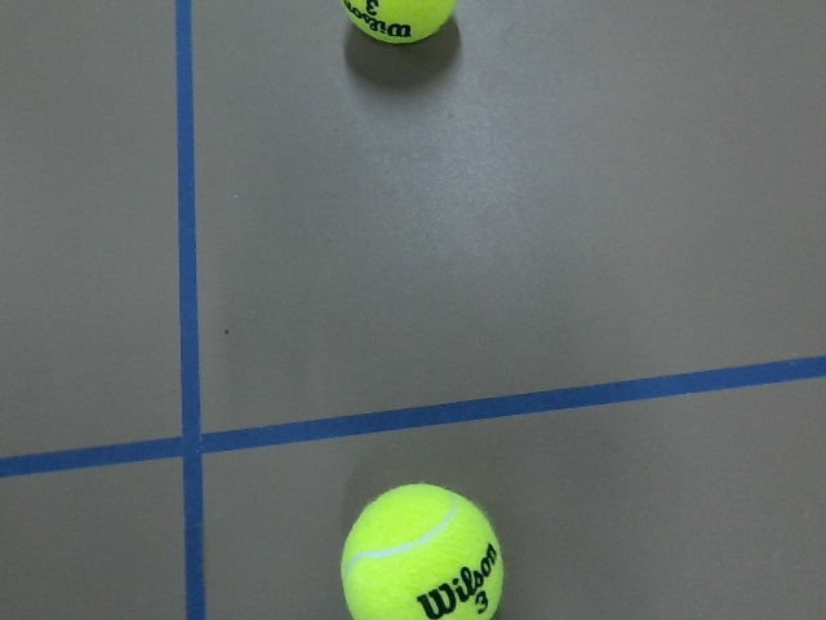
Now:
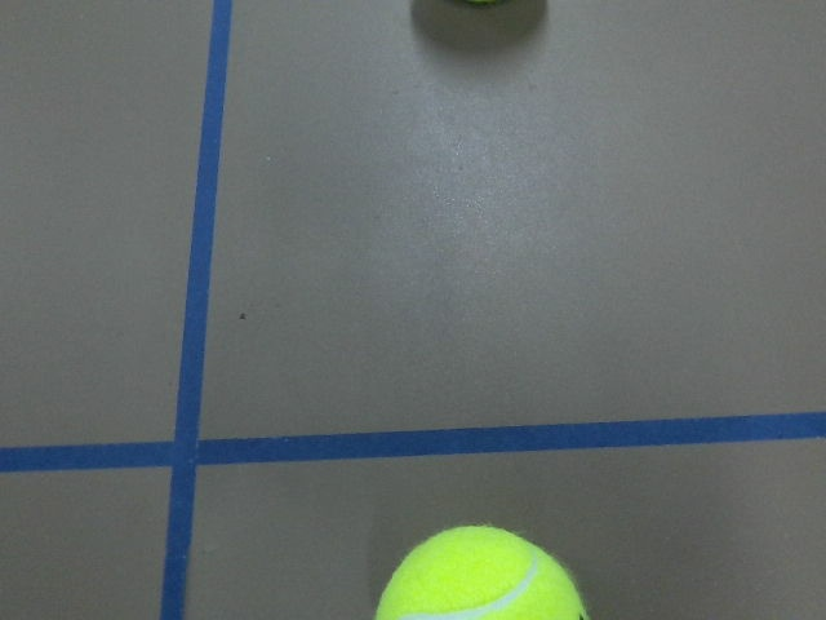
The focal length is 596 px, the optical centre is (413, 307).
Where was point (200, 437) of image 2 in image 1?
[202, 431]
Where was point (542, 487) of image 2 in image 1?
[473, 449]
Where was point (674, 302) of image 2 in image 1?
[573, 292]
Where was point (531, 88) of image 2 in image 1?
[450, 116]
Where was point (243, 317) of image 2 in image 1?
[227, 332]
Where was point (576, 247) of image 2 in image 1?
[492, 252]
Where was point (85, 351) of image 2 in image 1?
[103, 370]
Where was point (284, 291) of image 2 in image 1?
[258, 308]
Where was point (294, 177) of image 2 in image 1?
[258, 211]
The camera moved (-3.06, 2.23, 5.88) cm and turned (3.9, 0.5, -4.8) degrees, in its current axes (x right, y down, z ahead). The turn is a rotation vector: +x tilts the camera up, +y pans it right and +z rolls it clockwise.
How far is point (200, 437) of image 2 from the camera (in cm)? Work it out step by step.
Same point in image 1: (202, 431)
Lens distortion: small
Corrected for the turn = (202, 431) rotated by (-3.9, -0.5, 4.8) degrees = (181, 456)
Shift in x = 181 - 200 = -19 px
Pixels from centre = 181 - 413 = -232 px
Depth = (focal length * move right - pixels from centre * move ahead) / shift = (596 * (-3.06) - (-232) * 5.88) / (-19) = (-1823.76 - (-1364.16)) / (-19) = -459.6 / (-19) = 24.2 cm
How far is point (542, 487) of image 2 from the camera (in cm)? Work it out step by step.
Same point in image 1: (473, 449)
Lens distortion: small
Corrected for the turn = (473, 449) rotated by (-3.9, -0.5, 4.8) degrees = (455, 497)
Shift in x = 455 - 542 = -87 px
Pixels from centre = 455 - 413 = 42 px
Depth = (focal length * move right - pixels from centre * move ahead) / shift = (596 * (-3.06) - 42 * 5.88) / (-87) = (-1823.76 - 246.96) / (-87) = -2070.72 / (-87) = 23.8 cm
